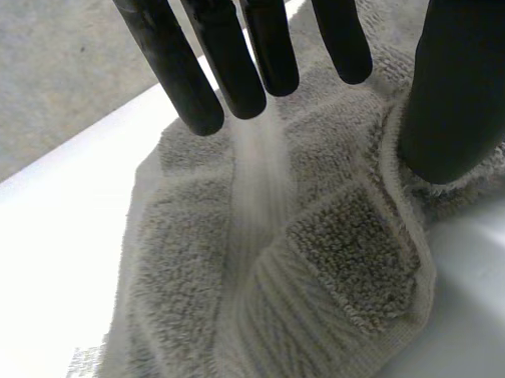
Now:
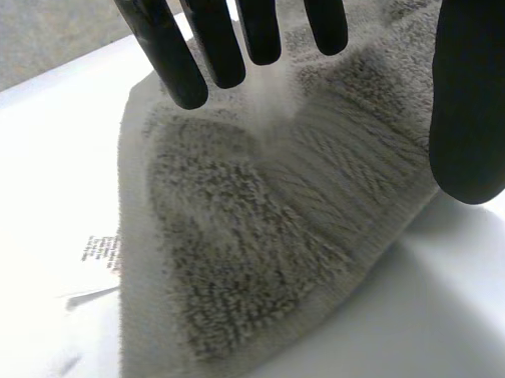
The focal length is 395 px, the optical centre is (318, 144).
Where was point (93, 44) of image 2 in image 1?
[97, 114]
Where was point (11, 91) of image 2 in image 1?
[24, 172]
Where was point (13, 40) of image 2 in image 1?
[21, 123]
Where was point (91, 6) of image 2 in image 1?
[91, 79]
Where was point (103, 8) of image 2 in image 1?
[102, 79]
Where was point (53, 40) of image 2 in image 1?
[59, 117]
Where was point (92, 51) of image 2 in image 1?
[97, 121]
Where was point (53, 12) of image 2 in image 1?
[56, 91]
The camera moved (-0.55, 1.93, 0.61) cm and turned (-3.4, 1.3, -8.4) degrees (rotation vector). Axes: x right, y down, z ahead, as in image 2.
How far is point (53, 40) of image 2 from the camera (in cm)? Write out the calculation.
In image 1: (59, 117)
Lens distortion: small
Corrected for the turn = (59, 117) rotated by (3.4, -1.3, 8.4) degrees = (52, 54)
Parallax in y = 54 - 40 = 14 px
Pixels from centre = 54 - 144 = -90 px
Depth = (focal length · move down - pixels from centre · move ahead) / parallax = (395 · 1.93 - (-90) · 0.61) / 14 = (762.35 - (-54.9)) / 14 = 817.25 / 14 = 58.4 cm
